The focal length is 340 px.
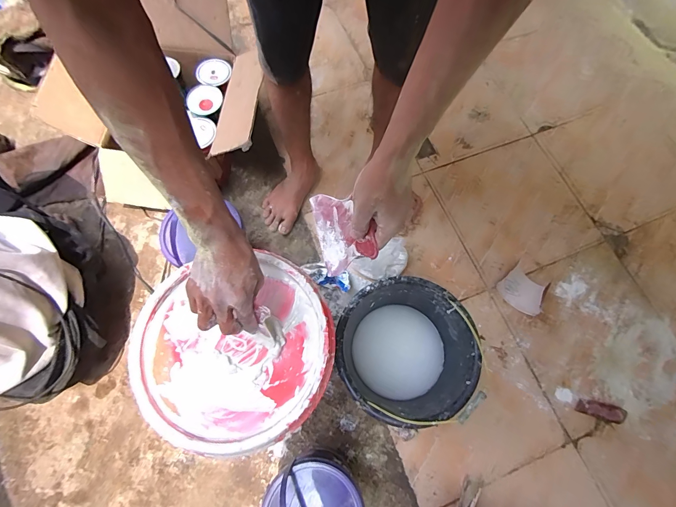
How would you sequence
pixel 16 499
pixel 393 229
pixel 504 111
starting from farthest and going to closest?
pixel 504 111
pixel 16 499
pixel 393 229

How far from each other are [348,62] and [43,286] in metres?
1.10

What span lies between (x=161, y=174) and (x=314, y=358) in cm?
32.8

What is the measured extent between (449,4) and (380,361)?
0.72 metres

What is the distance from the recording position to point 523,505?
0.74m

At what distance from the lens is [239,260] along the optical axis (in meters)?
0.43

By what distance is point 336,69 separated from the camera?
118.6 cm

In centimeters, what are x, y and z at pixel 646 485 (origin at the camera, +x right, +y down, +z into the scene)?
(70.9, 53.2, 77.3)

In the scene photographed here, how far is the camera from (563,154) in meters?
1.08

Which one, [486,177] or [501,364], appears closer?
[501,364]

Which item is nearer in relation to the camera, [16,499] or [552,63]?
[16,499]

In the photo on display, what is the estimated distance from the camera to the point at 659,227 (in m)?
1.01

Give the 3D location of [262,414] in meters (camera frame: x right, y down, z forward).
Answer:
(-0.112, 0.239, 0.500)

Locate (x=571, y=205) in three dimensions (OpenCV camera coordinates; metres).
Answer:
(0.706, -0.146, 1.017)

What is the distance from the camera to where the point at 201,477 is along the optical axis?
2.512ft

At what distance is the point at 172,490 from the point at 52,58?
1059 mm

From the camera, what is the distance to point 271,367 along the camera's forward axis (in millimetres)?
518

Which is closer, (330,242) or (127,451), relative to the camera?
(330,242)

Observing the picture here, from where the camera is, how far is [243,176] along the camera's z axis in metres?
1.02

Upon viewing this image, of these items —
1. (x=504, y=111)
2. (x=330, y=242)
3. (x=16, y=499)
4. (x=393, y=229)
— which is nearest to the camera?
(x=393, y=229)

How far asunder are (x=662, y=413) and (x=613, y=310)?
256 mm

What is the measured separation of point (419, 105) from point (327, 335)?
1.123 feet

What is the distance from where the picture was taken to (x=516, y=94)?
1.18 metres
